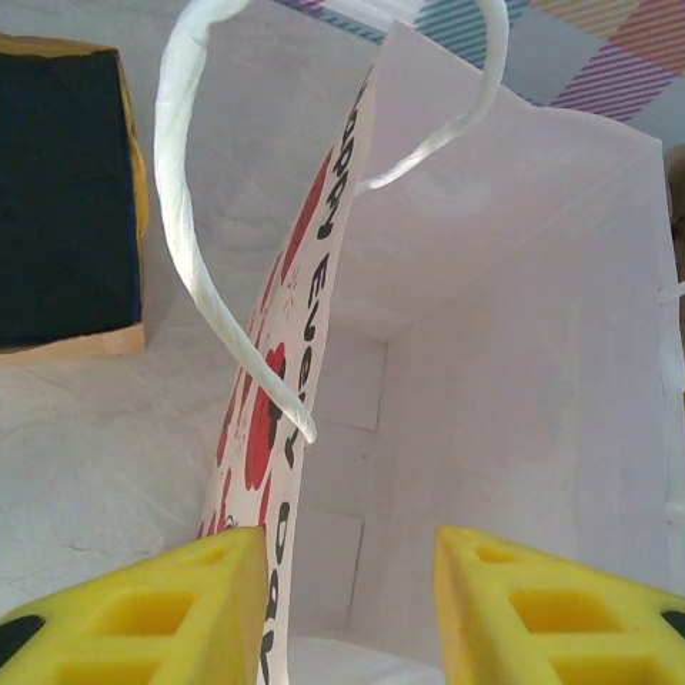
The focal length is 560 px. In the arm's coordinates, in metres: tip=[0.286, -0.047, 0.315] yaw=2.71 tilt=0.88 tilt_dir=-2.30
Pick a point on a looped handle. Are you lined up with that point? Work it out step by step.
Looped handle: pixel (184, 57)
Going straight down, the gripper lands at: (191, 562)
Gap right in the picture ≈ -0.035 m
Gap up in the picture ≈ 0.053 m
Picture right, in the arm's axes = (cos(yaw), sin(yaw)) = (cos(2.71), sin(2.71)) = (-0.908, 0.418)
Picture up, in the arm's axes = (-sin(yaw), cos(yaw)) = (-0.418, -0.908)
Move = gap right * picture right + gap up * picture up = -0.035 * (-0.908, 0.418) + 0.053 * (-0.418, -0.908) = (0.010, -0.063) m
New position = tip + move = (0.286, -0.047) + (0.010, -0.063) = (0.296, -0.110) m
Distance to move = sqrt(0.010^2 + (-0.063)^2) = 0.064 m
Lined up (within 0.02 m)? 0.064 >= 0.02, so no
